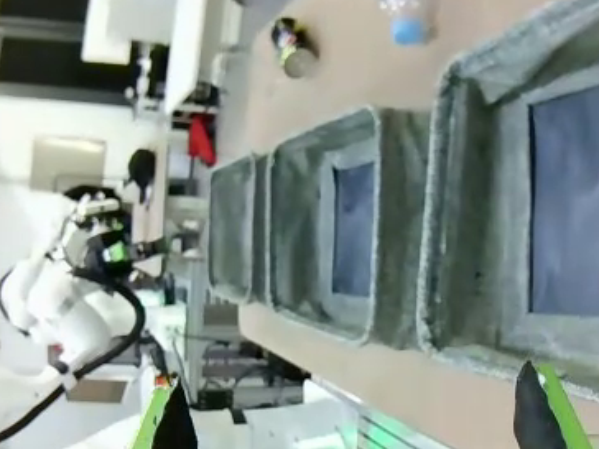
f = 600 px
Which one's nearer, point (x=441, y=140) or point (x=76, y=140)?
point (x=441, y=140)
Depth reading at point (x=112, y=296)? I need it in cm.
110.7
Is point (x=37, y=153) farther from the camera than point (x=557, y=352), or is it the other way around?
point (x=37, y=153)
What's the camera's distance to point (x=394, y=148)? I need it in cm.
51.9
